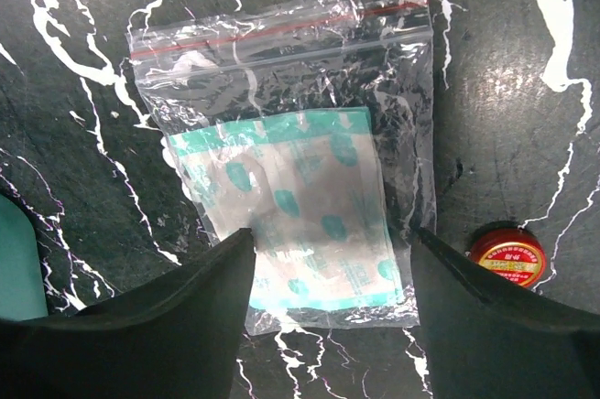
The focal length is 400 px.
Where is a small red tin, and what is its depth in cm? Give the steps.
Location: (507, 252)
Endpoints: (481, 236), (544, 269)
Size in pixels = √((544 − 481)² + (269 − 236)²) = 71 px
True size ≈ 2.5 cm
Depth = focal length × true size / size in pixels = 400 × 2.5 / 71 = 14.1 cm
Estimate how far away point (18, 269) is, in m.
0.16
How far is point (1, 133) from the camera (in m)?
0.14
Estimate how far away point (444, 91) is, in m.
0.12
